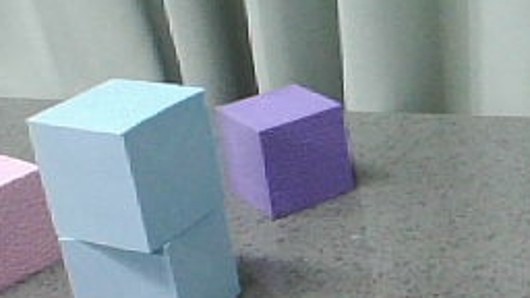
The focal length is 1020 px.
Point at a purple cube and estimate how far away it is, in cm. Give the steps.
Location: (280, 137)
Edges: (270, 91), (303, 208)
Apparent size = sqrt((303 - 270)^2 + (208 - 91)^2) = 122 px
True size ≈ 8.0 cm
Depth = focal length * true size / apparent size = 1020 * 8.0 / 122 = 66.9 cm
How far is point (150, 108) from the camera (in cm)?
47.1
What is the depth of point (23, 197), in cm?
58.1
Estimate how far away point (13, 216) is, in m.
0.58
